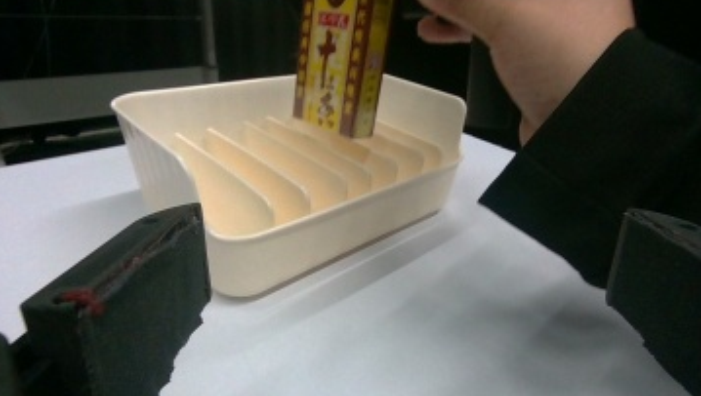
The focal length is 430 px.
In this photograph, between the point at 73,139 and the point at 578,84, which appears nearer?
the point at 578,84

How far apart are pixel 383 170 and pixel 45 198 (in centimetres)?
26.7

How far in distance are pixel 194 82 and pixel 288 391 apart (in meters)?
1.783

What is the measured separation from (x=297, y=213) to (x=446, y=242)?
126mm

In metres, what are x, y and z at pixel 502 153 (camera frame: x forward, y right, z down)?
(0.503, 0.184, -0.054)

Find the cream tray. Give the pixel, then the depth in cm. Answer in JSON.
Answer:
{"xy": [278, 238], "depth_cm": 23.6}

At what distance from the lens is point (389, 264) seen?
0.970 feet

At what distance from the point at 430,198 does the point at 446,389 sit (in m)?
0.162

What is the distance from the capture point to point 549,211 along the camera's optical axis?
176 mm

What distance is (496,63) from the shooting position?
0.189 m

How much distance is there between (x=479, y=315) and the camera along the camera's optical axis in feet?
0.837

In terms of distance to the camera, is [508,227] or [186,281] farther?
[508,227]

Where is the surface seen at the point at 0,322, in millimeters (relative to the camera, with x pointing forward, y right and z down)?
(228, -184, 66)

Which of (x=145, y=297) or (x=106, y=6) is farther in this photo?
(x=106, y=6)

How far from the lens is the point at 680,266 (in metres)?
0.068

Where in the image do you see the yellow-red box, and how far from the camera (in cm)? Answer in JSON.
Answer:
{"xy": [342, 49], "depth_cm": 27.1}

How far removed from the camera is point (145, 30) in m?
1.824

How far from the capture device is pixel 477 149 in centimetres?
50.9

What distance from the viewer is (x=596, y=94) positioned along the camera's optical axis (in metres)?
0.164
